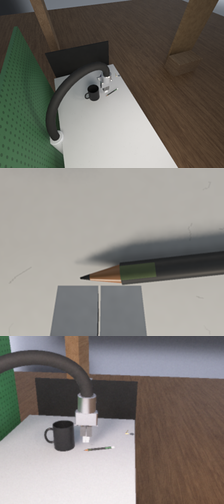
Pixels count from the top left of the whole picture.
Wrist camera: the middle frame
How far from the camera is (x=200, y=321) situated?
0.16 metres

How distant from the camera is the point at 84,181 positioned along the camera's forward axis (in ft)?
0.39

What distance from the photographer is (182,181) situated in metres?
0.12

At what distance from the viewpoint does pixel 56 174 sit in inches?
4.66

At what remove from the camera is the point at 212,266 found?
131 mm

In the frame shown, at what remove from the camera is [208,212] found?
0.415 ft

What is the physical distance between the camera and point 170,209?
12.6cm

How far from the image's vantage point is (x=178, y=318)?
163 millimetres

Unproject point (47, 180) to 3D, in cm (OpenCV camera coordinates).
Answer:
(-2.3, -2.6, 12.0)

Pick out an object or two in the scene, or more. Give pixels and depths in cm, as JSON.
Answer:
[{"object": "pen", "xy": [201, 264], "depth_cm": 13.1}]
